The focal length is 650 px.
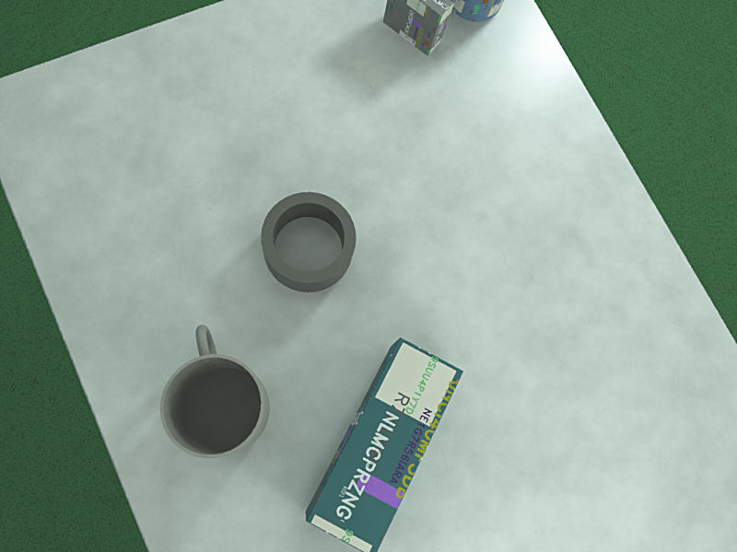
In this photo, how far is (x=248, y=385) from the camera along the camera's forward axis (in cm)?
69.0

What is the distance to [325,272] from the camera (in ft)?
2.238

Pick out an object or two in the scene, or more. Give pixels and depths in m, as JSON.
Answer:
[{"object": "box", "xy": [383, 446], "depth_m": 0.622}, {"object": "mug", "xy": [214, 403], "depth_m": 0.683}]

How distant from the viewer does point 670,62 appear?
162.7 cm

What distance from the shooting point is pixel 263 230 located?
686mm

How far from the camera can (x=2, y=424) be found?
127.6 cm

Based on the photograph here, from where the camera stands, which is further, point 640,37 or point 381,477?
point 640,37

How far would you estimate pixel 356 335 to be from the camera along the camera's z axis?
0.718 m

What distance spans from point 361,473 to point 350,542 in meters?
0.062

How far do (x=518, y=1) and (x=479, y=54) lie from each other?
0.097 m

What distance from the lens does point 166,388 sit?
0.582 metres

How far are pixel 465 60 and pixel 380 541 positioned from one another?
56.9cm

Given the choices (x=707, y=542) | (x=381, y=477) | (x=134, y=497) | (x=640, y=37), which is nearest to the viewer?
(x=381, y=477)

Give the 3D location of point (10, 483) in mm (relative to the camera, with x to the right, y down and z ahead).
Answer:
(-690, 401, 1253)

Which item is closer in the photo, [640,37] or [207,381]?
[207,381]

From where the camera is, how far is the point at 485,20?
829 mm

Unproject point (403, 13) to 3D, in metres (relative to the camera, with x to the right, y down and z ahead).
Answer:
(0.042, -0.312, 0.770)

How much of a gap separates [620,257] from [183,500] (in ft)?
1.834
